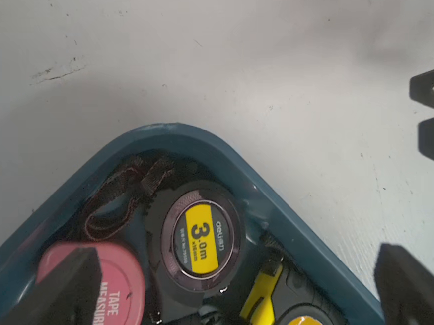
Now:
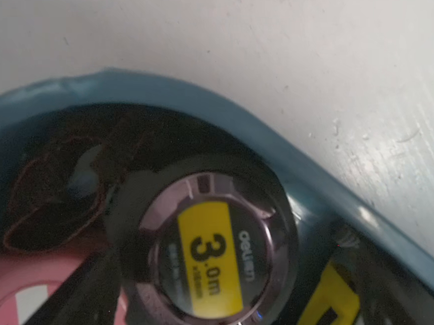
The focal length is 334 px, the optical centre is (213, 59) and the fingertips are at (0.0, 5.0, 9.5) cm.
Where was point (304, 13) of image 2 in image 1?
[247, 121]
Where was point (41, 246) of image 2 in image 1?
[98, 237]
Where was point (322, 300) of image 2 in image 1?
[255, 295]
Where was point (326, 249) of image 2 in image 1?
[259, 263]
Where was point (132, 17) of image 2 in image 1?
[158, 114]
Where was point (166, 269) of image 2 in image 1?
[179, 243]
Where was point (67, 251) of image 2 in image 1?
[110, 242]
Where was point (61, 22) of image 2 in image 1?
[119, 112]
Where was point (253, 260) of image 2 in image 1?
[223, 238]
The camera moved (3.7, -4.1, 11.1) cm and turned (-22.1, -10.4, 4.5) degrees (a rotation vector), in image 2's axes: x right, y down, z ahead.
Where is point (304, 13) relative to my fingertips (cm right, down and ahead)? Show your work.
In image 1: (247, 121)
Lens distortion: small, but non-square pixels can throw off triangulation
Estimated depth ≈ 14.1 cm
Right of the camera = (x − centre x) × depth / focal length = (304 − 213) × 14.1 / 334 = 3.8 cm
Down from the camera = (y − centre y) × depth / focal length = (13 − 59) × 14.1 / 334 = -1.9 cm
From the fingertips = (right, down, depth) − fingertips = (3.8, -1.9, 14.1) − (0.0, 5.0, 9.5) = (3.8, -6.9, 4.6) cm
Between the fingers? no
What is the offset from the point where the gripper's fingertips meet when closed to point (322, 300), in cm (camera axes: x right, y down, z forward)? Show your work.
In image 1: (255, 295)
Lens distortion: small
With the camera's turn undone = (255, 295) rotated by (22.1, 10.4, -4.5) degrees = (319, 137)
Shift in y = 137 − 300 = -163 px
Pixels from centre = 137 − 59 = 78 px
Depth = (focal length × move down − pixels from centre × move ahead) / shift = (334 × (-4.1) − 78 × 11.1) / (-163) = (-1369.4 − 865.8) / (-163) = -2235.2 / (-163) = 13.7 cm
Right of the camera ≈ 4.4 cm
Down from the camera ≈ 9.3 cm
From the fingertips = (right, down, depth) − fingertips = (4.4, 9.3, 13.7) − (0.0, 5.0, 9.5) = (4.4, 4.3, 4.2) cm
Between the fingers? no
